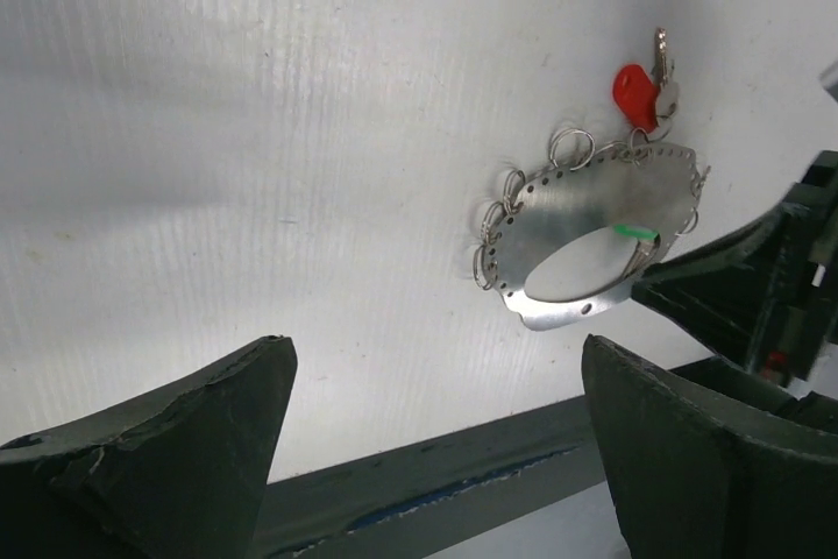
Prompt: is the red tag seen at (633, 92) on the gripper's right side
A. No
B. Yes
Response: B. Yes

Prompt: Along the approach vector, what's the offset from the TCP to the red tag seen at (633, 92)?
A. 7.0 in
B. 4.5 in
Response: A. 7.0 in

